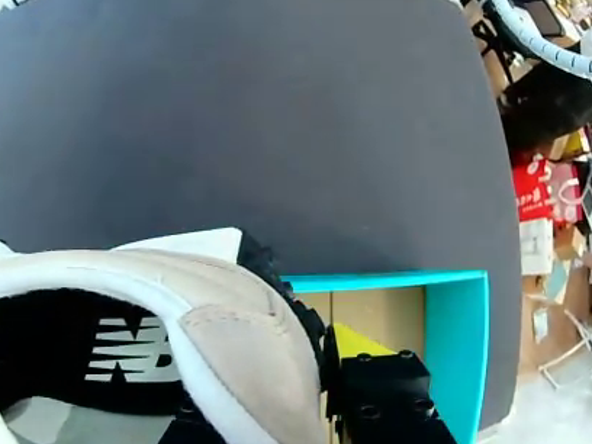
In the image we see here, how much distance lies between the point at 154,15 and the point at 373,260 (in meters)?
0.583

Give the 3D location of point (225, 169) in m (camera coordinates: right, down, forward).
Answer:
(-0.098, -0.073, 0.416)

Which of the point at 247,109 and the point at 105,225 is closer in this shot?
the point at 105,225

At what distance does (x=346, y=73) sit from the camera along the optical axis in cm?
46.6

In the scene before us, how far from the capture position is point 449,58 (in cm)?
51.0

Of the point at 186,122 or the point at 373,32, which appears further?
the point at 373,32

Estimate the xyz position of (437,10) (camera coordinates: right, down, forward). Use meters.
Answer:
(0.327, -0.490, 0.534)

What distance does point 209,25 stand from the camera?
448mm

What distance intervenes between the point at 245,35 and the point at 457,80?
0.416m

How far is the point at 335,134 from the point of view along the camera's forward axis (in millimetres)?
446

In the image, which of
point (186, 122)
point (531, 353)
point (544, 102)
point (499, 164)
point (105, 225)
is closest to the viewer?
point (105, 225)

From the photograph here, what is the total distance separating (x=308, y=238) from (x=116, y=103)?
37.0 centimetres

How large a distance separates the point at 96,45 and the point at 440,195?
67.4cm

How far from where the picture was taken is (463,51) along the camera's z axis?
52.2 centimetres

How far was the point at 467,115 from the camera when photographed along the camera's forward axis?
492mm

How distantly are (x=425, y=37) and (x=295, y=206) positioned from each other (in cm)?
45.9

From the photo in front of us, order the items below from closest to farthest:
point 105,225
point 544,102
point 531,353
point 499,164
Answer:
1. point 105,225
2. point 499,164
3. point 544,102
4. point 531,353

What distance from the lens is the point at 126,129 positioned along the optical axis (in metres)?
0.403

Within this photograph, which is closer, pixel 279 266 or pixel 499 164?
pixel 279 266

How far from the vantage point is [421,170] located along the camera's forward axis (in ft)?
1.500

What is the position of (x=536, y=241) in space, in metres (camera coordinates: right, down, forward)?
(1.087, 0.104, 1.083)

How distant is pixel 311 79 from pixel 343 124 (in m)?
0.093

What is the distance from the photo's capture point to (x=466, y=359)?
1.016 ft
